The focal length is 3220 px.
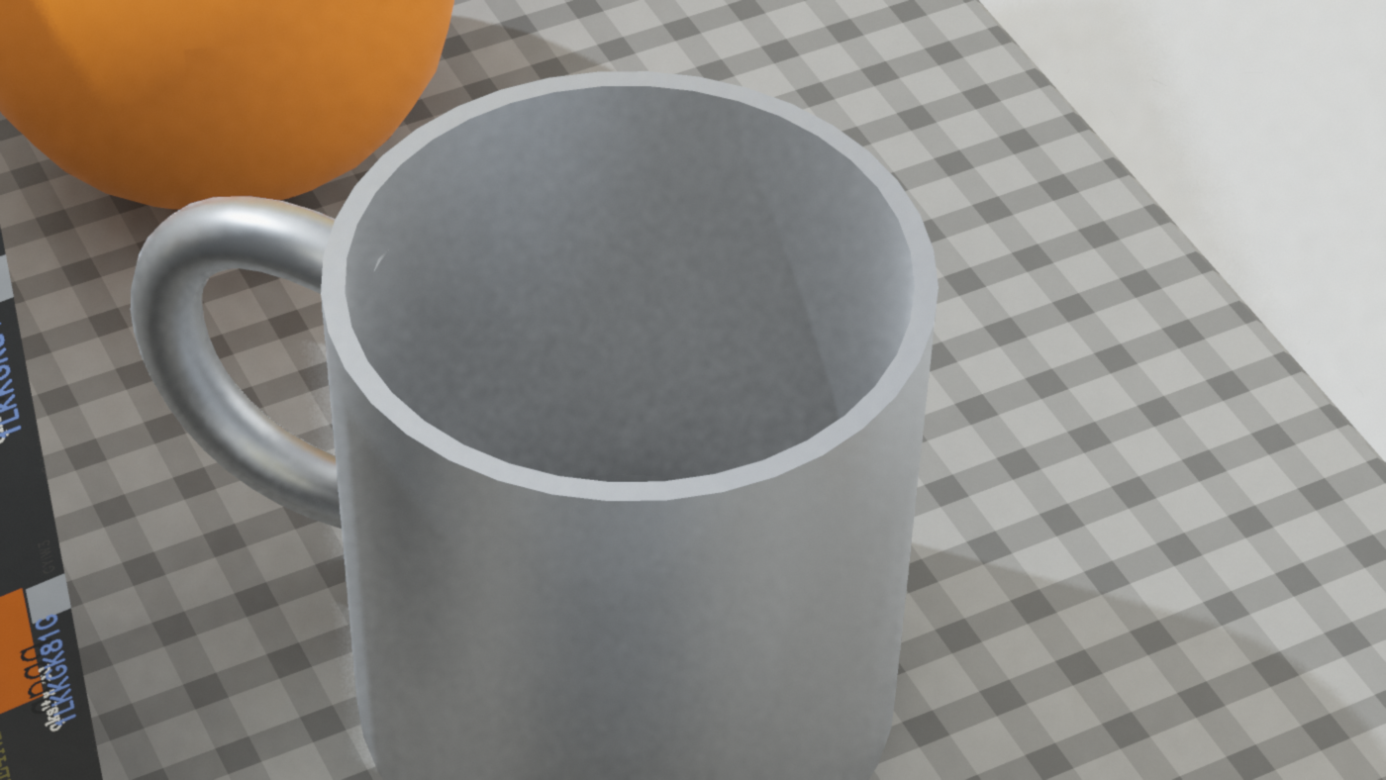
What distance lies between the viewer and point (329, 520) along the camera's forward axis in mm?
461

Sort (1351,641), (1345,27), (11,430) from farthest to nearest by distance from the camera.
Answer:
(1345,27)
(1351,641)
(11,430)

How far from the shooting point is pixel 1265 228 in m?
1.488

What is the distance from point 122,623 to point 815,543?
12.4 cm

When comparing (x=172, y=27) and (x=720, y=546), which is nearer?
(x=720, y=546)

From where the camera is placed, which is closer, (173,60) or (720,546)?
(720,546)

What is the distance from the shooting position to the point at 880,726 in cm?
44.9

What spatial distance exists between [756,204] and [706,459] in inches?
2.17

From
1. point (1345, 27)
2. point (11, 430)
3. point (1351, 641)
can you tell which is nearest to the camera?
point (11, 430)

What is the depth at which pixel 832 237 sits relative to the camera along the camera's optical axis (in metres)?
0.436

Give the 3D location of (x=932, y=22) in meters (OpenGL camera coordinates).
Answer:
(0.042, 0.065, -0.571)

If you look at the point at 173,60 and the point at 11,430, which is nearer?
the point at 11,430

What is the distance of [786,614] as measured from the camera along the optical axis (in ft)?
1.328

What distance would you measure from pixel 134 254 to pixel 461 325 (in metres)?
0.095

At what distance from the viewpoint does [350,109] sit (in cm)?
50.0

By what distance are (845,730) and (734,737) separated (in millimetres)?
23

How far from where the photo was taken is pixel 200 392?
45.6 cm

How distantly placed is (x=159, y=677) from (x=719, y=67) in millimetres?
160

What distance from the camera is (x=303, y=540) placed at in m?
0.484

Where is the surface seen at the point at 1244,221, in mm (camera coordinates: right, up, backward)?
(256, 78, -1491)

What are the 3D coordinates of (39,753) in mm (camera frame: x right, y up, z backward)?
(-83, -46, -406)

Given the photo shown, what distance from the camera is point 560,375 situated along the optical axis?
1.545 ft

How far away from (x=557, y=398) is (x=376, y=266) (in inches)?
2.25
